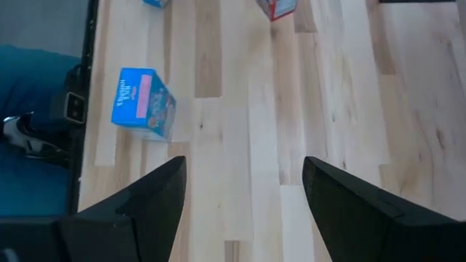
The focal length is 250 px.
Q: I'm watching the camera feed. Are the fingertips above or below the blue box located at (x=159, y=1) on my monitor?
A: The fingertips appear below the blue box located at (x=159, y=1) in the image.
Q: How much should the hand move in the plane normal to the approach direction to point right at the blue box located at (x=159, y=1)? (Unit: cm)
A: It's 13 centimeters to the left and 11 centimeters up in the gripper's frame.
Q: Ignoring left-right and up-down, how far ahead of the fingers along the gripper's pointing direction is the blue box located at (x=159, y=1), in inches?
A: That'd be 16 inches.
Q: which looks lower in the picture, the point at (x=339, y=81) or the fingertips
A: The fingertips are lower in the picture.
